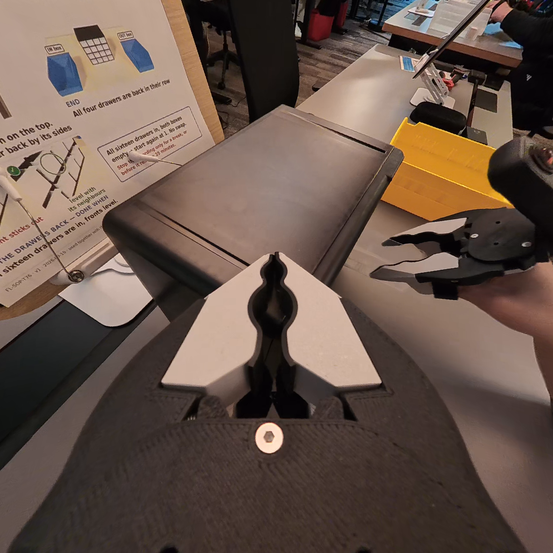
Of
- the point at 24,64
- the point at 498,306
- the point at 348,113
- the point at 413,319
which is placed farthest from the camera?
the point at 348,113

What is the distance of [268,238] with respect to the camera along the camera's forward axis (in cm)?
16.4

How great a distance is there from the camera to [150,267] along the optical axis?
16.7cm

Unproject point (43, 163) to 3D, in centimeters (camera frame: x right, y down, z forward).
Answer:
(-19.1, -9.3, 19.1)

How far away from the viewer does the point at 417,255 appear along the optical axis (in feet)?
1.316

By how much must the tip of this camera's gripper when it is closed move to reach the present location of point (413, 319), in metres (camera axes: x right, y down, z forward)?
(0.231, 0.087, 0.238)

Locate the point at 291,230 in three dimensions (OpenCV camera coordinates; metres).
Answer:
(0.011, -0.034, 0.171)

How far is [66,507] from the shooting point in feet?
0.145

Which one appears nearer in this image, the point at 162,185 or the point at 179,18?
the point at 162,185

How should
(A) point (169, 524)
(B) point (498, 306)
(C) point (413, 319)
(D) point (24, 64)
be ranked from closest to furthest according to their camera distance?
(A) point (169, 524) → (D) point (24, 64) → (B) point (498, 306) → (C) point (413, 319)

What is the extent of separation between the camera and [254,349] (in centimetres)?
7.5

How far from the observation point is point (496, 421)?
12.59 inches

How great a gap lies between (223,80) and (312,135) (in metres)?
2.820

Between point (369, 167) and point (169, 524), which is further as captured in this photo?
point (369, 167)

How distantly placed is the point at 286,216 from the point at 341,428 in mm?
149

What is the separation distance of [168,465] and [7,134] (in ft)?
0.849

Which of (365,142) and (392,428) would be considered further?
(365,142)

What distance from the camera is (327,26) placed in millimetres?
3474

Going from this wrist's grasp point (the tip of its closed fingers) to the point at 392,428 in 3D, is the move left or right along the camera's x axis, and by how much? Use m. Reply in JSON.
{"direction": "right", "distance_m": 0.028}

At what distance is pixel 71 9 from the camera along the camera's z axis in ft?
0.594

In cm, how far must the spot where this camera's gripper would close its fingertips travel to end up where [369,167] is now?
15.1

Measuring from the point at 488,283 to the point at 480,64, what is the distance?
1861mm

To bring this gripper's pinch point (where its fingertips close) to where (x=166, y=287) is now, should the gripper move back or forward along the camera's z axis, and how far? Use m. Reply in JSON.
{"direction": "forward", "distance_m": 0.028}

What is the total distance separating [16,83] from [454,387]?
1.855ft

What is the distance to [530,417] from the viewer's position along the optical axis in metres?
0.328

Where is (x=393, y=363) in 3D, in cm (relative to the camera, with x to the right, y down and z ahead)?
(3.5, 2.6, 7.0)

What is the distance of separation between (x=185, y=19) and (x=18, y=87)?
190 millimetres
